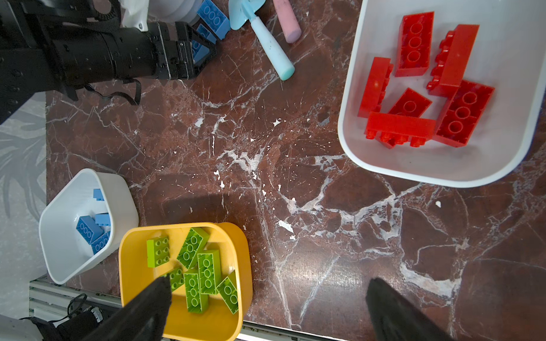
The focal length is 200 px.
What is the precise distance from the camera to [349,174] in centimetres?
29.4

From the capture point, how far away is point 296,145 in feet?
1.05

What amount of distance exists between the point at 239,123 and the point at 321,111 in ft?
0.46

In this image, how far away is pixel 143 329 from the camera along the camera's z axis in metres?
0.07

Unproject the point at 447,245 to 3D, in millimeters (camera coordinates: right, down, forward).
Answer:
(215, 87, 255)

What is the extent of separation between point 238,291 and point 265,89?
293 mm

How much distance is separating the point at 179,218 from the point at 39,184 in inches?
22.79

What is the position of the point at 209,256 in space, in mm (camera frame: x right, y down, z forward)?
(-112, 140, 346)

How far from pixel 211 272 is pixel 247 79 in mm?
318

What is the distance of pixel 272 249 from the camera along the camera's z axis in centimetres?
32.7

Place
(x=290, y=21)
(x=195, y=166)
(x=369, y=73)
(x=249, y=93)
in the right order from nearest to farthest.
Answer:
(x=369, y=73), (x=290, y=21), (x=249, y=93), (x=195, y=166)

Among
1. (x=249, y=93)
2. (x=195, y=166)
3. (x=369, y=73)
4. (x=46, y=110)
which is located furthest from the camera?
(x=46, y=110)

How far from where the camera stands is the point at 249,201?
0.34 m

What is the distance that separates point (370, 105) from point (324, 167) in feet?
0.32

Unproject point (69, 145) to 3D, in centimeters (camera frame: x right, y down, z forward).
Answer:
(-54.7, -6.4, 52.0)

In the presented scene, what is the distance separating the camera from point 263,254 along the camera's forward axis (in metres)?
0.33

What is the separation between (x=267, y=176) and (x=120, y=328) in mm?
277

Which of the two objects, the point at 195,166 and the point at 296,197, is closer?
the point at 296,197

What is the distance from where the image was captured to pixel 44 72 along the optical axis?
0.19m

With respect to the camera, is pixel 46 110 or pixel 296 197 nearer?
pixel 296 197

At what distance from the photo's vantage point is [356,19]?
297 mm

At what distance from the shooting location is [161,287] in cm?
8.4

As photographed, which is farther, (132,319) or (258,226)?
(258,226)
